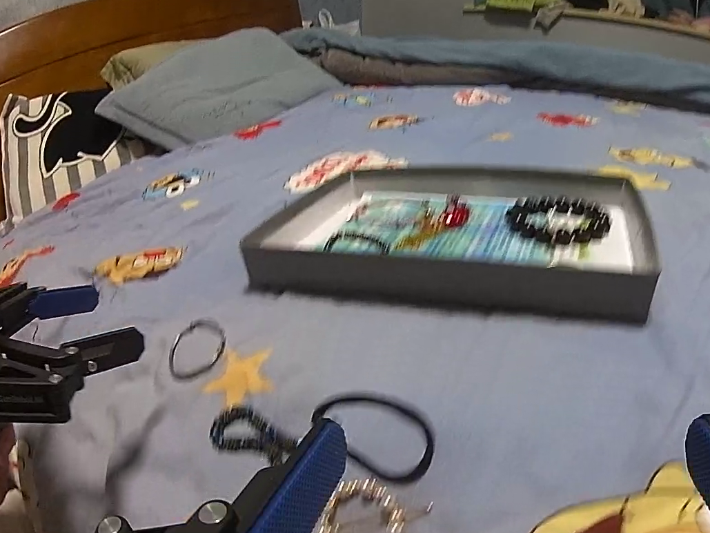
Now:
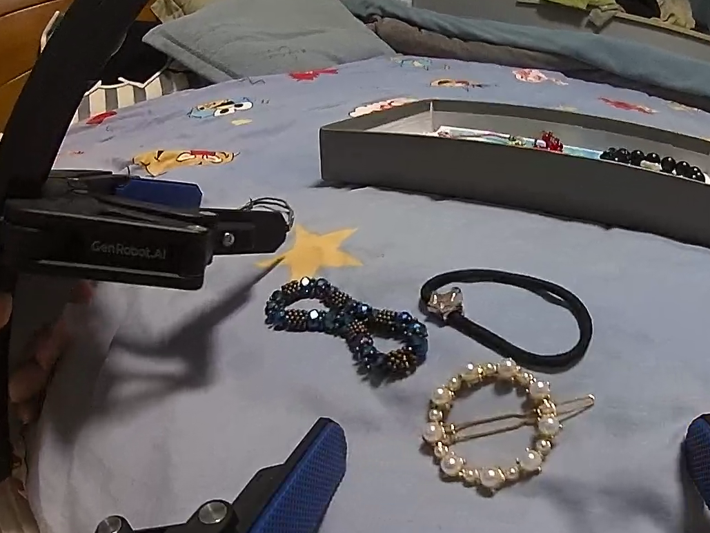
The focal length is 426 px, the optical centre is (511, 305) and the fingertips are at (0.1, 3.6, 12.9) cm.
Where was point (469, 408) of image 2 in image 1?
[347, 512]
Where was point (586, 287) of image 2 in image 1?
[446, 403]
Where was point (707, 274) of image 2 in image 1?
[568, 368]
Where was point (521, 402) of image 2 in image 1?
[380, 510]
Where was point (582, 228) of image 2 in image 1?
[463, 326]
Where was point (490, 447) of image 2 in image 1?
out of view
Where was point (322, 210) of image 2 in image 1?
[247, 328]
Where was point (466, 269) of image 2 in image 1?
[349, 394]
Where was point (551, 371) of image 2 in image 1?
[402, 484]
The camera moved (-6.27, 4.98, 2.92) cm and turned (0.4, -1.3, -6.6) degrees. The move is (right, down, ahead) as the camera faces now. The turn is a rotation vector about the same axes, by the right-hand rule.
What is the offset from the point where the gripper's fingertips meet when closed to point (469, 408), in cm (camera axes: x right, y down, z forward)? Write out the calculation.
Match in image 1: (347, 512)
Lens distortion: too large to triangulate
Depth ≈ 12.7 cm
Right of the camera = (x − centre x) × depth ÷ focal length = (469 − 511) × 12.7 ÷ 426 = -1.3 cm
Down from the camera = (y − centre y) × depth ÷ focal length = (408 − 305) × 12.7 ÷ 426 = 3.1 cm
Offset = (right, down, depth) − fingertips = (-1.3, 3.1, 12.7) − (0.1, 3.6, 12.9) = (-1.4, -0.5, -0.2) cm
Between the fingers? yes
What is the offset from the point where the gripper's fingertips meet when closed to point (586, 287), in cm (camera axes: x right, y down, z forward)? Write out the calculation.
Match in image 1: (446, 403)
Lens distortion: small
Corrected for the turn = (446, 403) rotated by (-0.4, 1.3, 6.6) degrees = (445, 398)
Disparity in x = 445 − 586 = -141 px
Pixels from centre = 445 − 511 = -66 px
Depth = (focal length × move right − pixels from centre × move ahead) ÷ disparity = (426 × (-6.27) − (-66) × 2.92) ÷ (-141) = (-2671.02 − (-192.72)) ÷ (-141) = -2478.3 ÷ (-141) = 17.6 cm
Right of the camera = (x − centre x) × depth ÷ focal length = (586 − 511) × 17.6 ÷ 426 = 3.1 cm
Down from the camera = (y − centre y) × depth ÷ focal length = (287 − 305) × 17.6 ÷ 426 = -0.7 cm
Offset = (right, down, depth) − fingertips = (3.1, -0.7, 17.6) − (0.1, 3.6, 12.9) = (3.0, -4.3, 4.7) cm
Between the fingers? no
